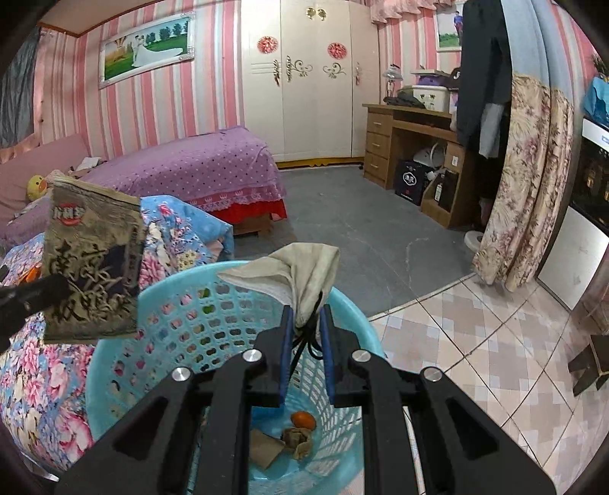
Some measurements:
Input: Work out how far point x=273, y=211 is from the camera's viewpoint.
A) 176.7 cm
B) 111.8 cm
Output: B
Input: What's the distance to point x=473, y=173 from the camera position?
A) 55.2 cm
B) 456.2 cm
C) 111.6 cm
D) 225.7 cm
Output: C
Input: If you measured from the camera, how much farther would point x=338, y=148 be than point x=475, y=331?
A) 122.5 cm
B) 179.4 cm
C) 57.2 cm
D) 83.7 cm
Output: B
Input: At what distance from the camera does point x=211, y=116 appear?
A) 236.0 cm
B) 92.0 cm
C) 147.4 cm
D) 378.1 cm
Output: A
